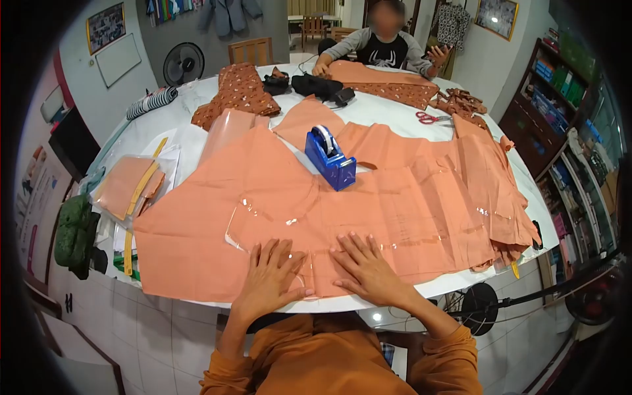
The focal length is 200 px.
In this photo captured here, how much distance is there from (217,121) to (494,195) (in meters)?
0.876

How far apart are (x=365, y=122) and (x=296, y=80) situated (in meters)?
0.367

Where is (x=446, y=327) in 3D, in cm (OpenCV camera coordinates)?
(24.0, 24.1, 28.9)

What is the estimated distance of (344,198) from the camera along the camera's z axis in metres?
0.477

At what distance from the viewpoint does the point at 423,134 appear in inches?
24.79

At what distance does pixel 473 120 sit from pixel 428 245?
731 millimetres

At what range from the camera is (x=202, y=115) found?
26.86 inches

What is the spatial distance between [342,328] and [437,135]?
706 mm

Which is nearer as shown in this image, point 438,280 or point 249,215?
point 438,280

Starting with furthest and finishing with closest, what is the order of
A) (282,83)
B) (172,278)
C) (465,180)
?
(282,83), (465,180), (172,278)

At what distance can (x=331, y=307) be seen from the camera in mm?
350

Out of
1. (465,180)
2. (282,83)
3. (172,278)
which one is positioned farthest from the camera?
(282,83)

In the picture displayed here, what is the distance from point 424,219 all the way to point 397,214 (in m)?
0.070

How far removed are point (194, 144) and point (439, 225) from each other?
75.4cm

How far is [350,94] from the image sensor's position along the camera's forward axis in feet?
2.249

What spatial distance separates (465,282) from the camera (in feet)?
1.194

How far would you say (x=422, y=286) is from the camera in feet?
1.172

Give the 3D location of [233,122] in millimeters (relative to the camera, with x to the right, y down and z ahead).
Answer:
(-294, -269, 576)

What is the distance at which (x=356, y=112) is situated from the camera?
0.669m

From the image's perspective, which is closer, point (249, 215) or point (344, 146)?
point (249, 215)

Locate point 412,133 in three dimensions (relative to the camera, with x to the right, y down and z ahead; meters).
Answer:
(0.309, -0.248, 0.624)

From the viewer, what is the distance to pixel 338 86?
723 millimetres

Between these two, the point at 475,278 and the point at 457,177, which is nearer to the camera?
the point at 475,278
